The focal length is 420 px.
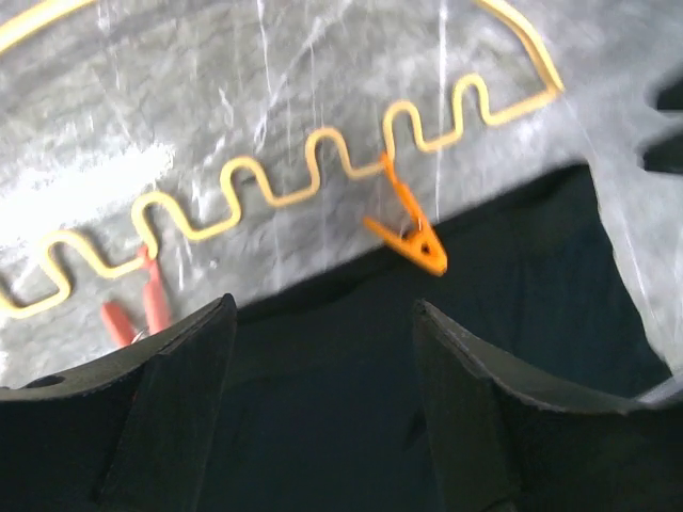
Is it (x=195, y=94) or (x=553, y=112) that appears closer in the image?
(x=195, y=94)

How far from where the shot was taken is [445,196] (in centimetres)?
26.7

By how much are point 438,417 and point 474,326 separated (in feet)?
0.613

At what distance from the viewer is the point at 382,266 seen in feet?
0.856

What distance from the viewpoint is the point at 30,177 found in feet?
0.671

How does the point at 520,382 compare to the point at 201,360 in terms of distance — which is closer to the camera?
the point at 520,382

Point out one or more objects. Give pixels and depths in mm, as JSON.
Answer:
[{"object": "waistband", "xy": [512, 277], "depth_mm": 286}, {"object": "red clip", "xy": [149, 299], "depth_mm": 229}, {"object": "orange clip", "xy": [411, 229], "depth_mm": 264}]

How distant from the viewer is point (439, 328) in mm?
113

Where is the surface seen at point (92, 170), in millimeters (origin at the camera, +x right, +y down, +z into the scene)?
(-126, -45, 211)

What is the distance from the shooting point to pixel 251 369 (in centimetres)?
24.7

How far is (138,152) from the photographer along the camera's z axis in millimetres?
215

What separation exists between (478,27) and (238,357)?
0.246 meters

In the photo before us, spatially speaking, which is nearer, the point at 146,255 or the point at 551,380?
the point at 551,380

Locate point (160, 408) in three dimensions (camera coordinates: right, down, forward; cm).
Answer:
(-3.8, 3.2, 8.8)

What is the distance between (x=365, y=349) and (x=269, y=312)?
0.214ft

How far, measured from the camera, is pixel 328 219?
0.249 metres

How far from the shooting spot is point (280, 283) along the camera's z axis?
0.248m

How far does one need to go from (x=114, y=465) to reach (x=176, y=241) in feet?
0.562
